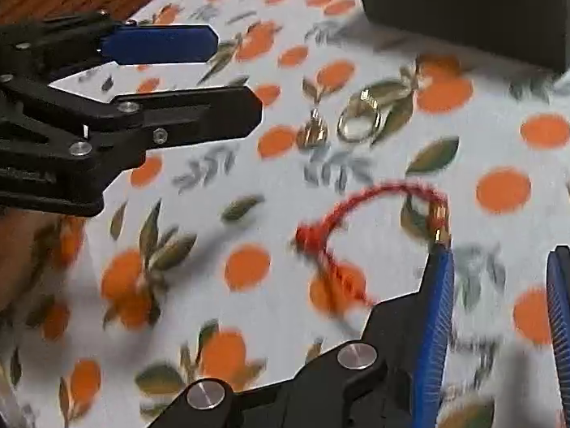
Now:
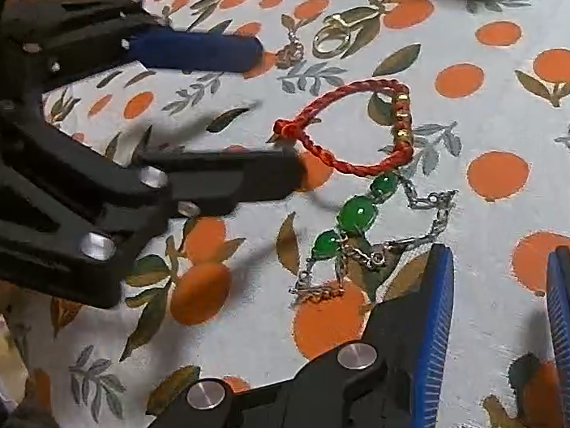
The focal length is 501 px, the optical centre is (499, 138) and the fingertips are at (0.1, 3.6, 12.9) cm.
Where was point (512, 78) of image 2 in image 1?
[561, 192]
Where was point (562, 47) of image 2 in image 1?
out of view
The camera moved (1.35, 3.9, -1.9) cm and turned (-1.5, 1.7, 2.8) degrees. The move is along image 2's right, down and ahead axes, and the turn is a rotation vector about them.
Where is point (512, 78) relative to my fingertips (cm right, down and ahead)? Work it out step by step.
Match in image 1: (561, 192)
Lens distortion: small
Without the rotation = (561, 192) rotated by (1.5, -1.7, -2.8) degrees = (548, 176)
Disparity in y = 176 − 78 = 98 px
Pixels from centre = 176 − 138 = 38 px
Depth = (focal length × move down − pixels from centre × move ahead) / disparity = (501 × 3.9 − 38 × (-1.9)) / 98 = (1953.9 − (-72.2)) / 98 = 2026.1 / 98 = 20.7 cm
Right of the camera = (x − centre x) × depth / focal length = (512 − 499) × 20.7 / 501 = 0.5 cm
Down from the camera = (y − centre y) × depth / focal length = (78 − 138) × 20.7 / 501 = -2.5 cm
From the fingertips = (right, down, depth) − fingertips = (0.5, -2.5, 20.7) − (0.1, 3.6, 12.9) = (0.4, -6.1, 7.8) cm
Between the fingers? no
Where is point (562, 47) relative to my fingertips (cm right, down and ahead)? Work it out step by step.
Match in image 1: out of view, so can't triangulate
Depth by eye ≈ 21.8 cm
Right of the camera = (x − centre x) × depth / focal length = (562 − 499) × 21.8 / 501 = 2.7 cm
Down from the camera = (y − centre y) × depth / focal length = (47 − 138) × 21.8 / 501 = -4.0 cm
From the fingertips = (right, down, depth) − fingertips = (2.7, -4.0, 21.8) − (0.1, 3.6, 12.9) = (2.6, -7.6, 8.9) cm
Between the fingers? no
